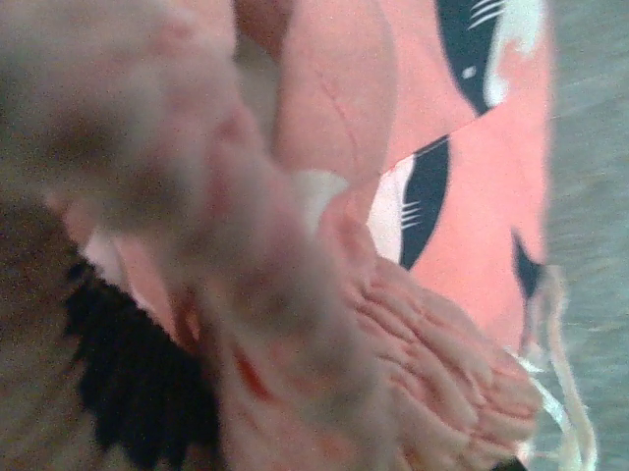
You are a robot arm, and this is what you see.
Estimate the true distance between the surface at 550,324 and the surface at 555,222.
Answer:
Between the surface at 550,324 and the surface at 555,222, the distance is 2.5 inches.
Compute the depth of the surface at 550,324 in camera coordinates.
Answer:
From the look of it, the surface at 550,324 is 9.2 inches from the camera.
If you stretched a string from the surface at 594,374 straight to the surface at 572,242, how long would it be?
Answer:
The segment joining the surface at 594,374 and the surface at 572,242 has a length of 3.5 inches.
